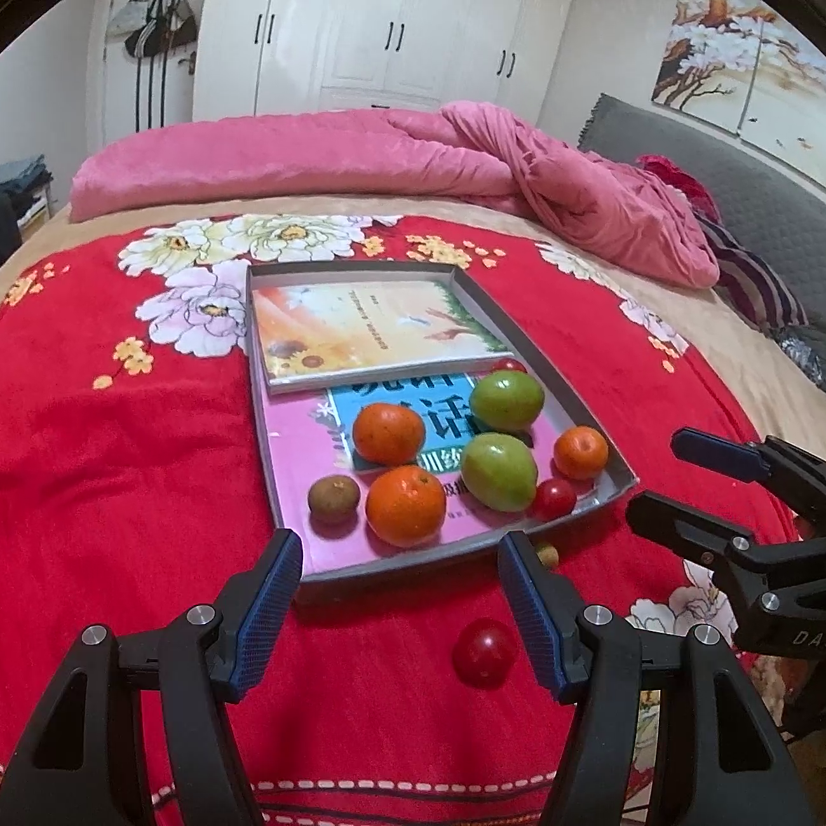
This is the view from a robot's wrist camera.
Do you know how wide the orange near column 406, row 500 is?
1) 26 millimeters 2) 10 millimeters 3) 16 millimeters 4) 40 millimeters

4) 40 millimeters

How do the orange near column 406, row 500 and the red tomato near column 555, row 500 compare, which is closer to the camera?
1) the red tomato 2) the orange

2) the orange

Please give distance of the red tomato near column 555, row 500 from the shallow grey tray near column 565, row 405.
1) 105 millimeters 2) 195 millimeters 3) 362 millimeters

1) 105 millimeters

